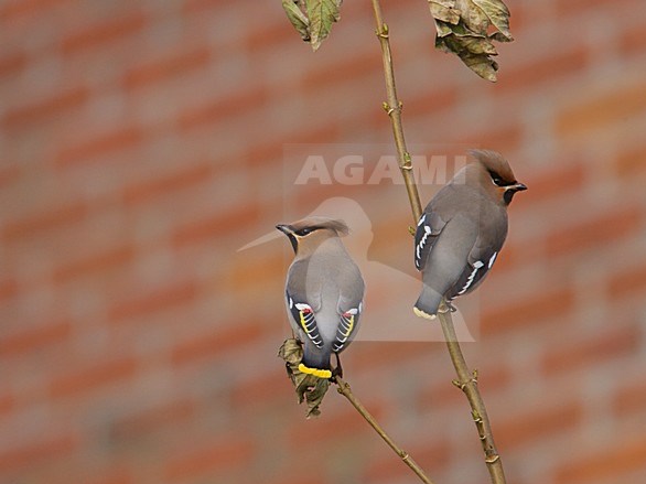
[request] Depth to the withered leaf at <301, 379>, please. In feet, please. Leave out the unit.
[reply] 5.9
